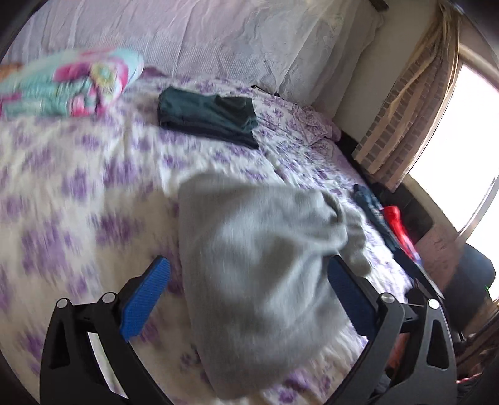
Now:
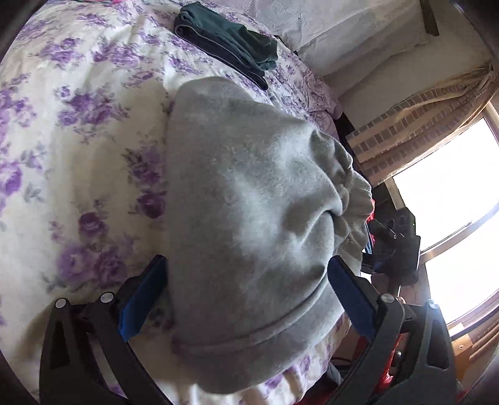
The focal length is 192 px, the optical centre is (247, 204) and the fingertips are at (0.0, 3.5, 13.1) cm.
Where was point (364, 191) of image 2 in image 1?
[356, 224]
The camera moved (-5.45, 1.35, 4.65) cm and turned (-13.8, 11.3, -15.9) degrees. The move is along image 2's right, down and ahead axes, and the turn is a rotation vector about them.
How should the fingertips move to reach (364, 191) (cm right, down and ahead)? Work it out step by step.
Same point in image 1: (356, 224)
Lens distortion: too large to triangulate
Depth by eye ≈ 19.4 cm
Right of the camera ≈ 13.7 cm
Down from the camera ≈ -1.5 cm
From the fingertips = (right, down, depth) - fingertips = (13.7, -1.5, 19.4) - (0.0, 3.5, 13.1) = (13.7, -5.0, 6.3) cm
Between the fingers? no
